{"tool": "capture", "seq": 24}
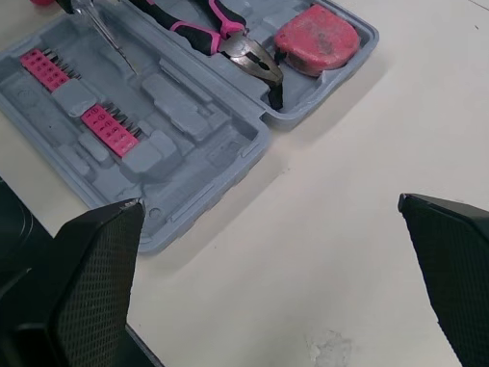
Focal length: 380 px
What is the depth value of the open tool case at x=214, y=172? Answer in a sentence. The distance between the lens and the open tool case at x=214, y=172 is 264 mm.
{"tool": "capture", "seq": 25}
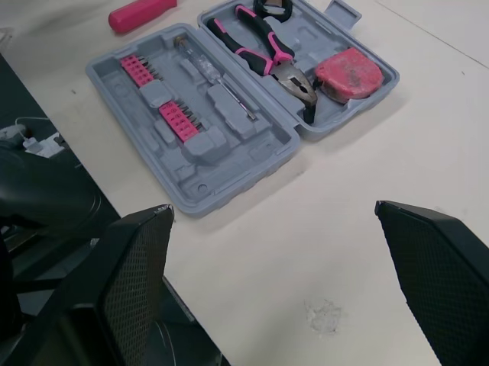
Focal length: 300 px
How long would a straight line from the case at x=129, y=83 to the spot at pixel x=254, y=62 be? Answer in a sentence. The case at x=129, y=83 and the spot at pixel x=254, y=62 are 132 mm apart.
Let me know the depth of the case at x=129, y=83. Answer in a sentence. The estimated depth of the case at x=129, y=83 from the camera is 310 mm.
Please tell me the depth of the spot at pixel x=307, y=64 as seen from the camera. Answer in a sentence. The camera is separated from the spot at pixel x=307, y=64 by 317 mm.
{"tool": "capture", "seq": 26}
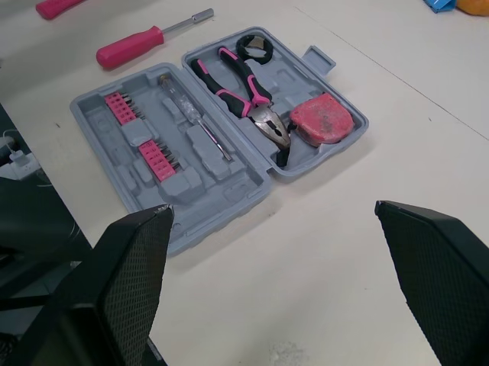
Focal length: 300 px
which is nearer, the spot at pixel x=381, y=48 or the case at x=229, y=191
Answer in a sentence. Between the spot at pixel x=381, y=48 and the case at x=229, y=191, the one that comes first in depth is the case at x=229, y=191.
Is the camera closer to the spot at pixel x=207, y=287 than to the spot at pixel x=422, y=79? Yes.
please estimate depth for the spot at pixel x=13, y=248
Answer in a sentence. The z-distance from the camera to the spot at pixel x=13, y=248 is 382 mm.
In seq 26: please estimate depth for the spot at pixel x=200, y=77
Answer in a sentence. The camera depth at the spot at pixel x=200, y=77 is 348 mm.
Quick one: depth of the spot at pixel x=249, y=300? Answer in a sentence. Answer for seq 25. In camera coordinates, the spot at pixel x=249, y=300 has a depth of 224 mm.
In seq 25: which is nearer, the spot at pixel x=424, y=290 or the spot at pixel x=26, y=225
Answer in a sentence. Between the spot at pixel x=424, y=290 and the spot at pixel x=26, y=225, the lens is nearest to the spot at pixel x=424, y=290.
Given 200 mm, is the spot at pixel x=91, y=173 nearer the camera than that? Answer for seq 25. No.
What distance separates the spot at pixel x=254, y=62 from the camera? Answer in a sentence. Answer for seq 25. Along the camera's viewing axis, the spot at pixel x=254, y=62 is 312 mm out.
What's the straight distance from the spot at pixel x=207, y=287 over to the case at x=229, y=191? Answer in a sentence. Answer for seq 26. From the spot at pixel x=207, y=287 to the case at x=229, y=191 it is 88 mm.
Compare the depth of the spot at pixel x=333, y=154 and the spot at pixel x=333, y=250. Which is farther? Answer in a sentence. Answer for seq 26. For the spot at pixel x=333, y=154 versus the spot at pixel x=333, y=250, the deeper object is the spot at pixel x=333, y=154.
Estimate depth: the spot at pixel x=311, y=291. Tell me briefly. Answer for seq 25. The spot at pixel x=311, y=291 sits 228 mm from the camera.
